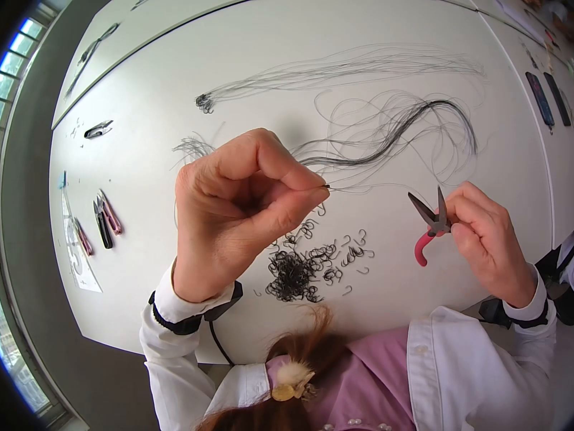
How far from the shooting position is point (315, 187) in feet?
0.358

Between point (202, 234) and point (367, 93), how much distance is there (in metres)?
0.260

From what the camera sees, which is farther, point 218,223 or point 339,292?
point 339,292

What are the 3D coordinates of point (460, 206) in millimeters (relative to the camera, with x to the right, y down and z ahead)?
(143, -7, 142)

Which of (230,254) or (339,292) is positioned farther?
(339,292)

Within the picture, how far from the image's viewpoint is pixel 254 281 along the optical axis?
0.266m

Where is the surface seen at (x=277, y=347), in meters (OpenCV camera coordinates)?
(-0.017, 0.181, 0.266)

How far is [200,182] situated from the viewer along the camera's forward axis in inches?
3.78

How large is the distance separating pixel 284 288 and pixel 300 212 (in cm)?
17.3

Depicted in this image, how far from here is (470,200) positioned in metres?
0.142

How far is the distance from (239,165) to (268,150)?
14 mm

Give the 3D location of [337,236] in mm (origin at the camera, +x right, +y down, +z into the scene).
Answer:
(58, 24, 253)

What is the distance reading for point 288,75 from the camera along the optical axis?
0.252 metres

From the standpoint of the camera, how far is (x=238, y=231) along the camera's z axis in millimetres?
110

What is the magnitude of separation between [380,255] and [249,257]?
0.192 metres

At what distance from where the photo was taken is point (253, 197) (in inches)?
5.12

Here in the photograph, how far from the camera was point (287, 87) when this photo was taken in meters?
0.253

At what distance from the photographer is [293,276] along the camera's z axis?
0.256 meters

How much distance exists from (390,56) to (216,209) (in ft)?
1.047

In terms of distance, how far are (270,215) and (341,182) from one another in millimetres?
161
